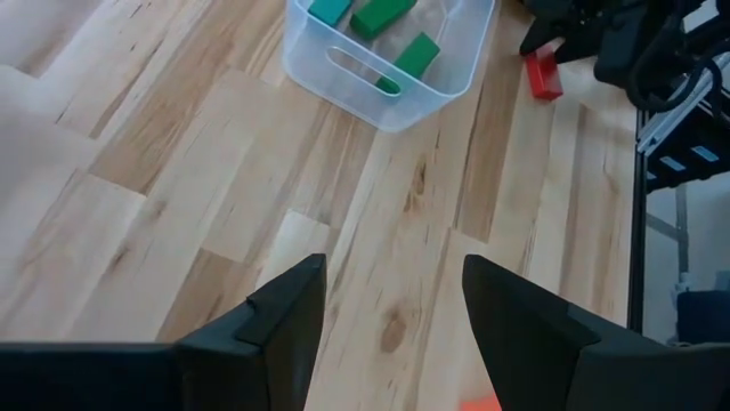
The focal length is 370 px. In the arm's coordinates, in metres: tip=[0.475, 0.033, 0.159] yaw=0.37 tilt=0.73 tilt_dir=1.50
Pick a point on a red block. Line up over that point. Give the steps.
Red block: at (543, 74)
Spot straight below the gripper: (298, 302)
Offset right in the picture ≈ 0.248 m
Offset up in the picture ≈ 0.239 m
Picture right, in the arm's axes = (cos(yaw), sin(yaw)) = (cos(0.37), sin(0.37)) = (0.932, 0.362)
Picture up, in the arm's axes = (-sin(yaw), cos(yaw)) = (-0.362, 0.932)
Move = offset right × picture right + offset up × picture up = 0.248 × (0.932, 0.362) + 0.239 × (-0.362, 0.932) = (0.145, 0.313) m
Goal = tip + move = (0.475, 0.033) + (0.145, 0.313) = (0.620, 0.346) m
Length of the move = √(0.145² + 0.313²) = 0.345 m
Lined up before moving (within 0.02 m)? 0.345 ≥ 0.02, so no
